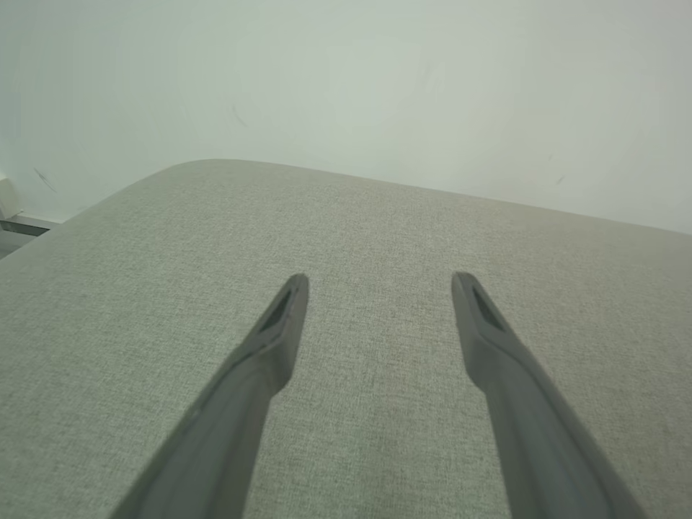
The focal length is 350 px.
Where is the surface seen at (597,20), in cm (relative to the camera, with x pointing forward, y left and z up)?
(47.4, -36.2, 34.6)

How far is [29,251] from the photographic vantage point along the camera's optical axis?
1.005 ft

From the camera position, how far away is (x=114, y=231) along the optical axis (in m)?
0.330

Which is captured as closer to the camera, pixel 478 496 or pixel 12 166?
pixel 478 496

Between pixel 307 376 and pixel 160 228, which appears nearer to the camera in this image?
pixel 307 376

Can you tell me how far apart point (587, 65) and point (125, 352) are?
2.206 ft

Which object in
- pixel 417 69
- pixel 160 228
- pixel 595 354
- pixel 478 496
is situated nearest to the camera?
pixel 478 496

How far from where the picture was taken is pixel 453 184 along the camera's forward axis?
0.630m

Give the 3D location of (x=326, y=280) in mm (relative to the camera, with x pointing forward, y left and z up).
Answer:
(269, 15, -16)

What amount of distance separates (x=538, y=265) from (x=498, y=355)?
270 millimetres

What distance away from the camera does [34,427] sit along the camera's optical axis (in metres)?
0.178

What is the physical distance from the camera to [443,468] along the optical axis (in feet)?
0.550

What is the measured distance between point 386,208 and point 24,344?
309 mm

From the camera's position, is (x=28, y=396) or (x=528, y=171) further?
(x=528, y=171)

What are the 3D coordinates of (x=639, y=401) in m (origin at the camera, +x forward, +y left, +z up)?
(0.194, -0.182, -0.088)

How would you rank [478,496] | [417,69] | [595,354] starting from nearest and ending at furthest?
[478,496] → [595,354] → [417,69]

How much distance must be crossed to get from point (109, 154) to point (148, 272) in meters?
0.588

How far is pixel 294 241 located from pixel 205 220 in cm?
9.6

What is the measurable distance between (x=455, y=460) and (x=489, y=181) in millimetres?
547

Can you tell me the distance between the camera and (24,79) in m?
0.673

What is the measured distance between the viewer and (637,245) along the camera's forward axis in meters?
0.367

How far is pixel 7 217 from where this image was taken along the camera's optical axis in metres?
0.770

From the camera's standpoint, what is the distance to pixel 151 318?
0.780 feet
